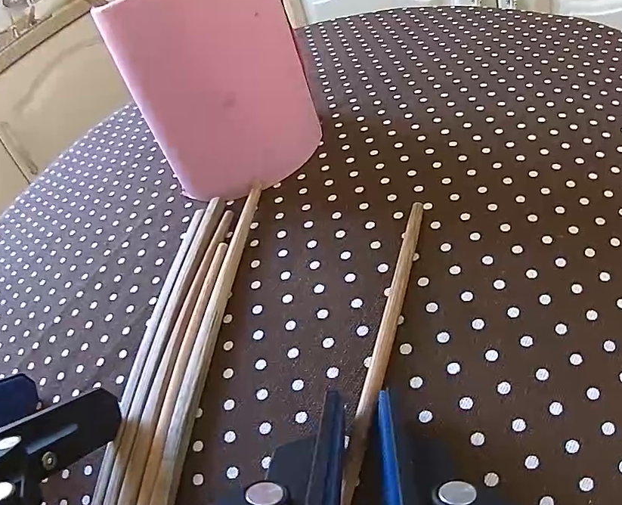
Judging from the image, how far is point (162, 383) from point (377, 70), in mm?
About 220 millimetres
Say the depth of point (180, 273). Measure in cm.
About 19 centimetres
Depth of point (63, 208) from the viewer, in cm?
About 28 centimetres
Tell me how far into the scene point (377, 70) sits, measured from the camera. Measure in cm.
About 27 centimetres
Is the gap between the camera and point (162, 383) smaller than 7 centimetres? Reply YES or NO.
NO
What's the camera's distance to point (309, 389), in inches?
About 5 inches
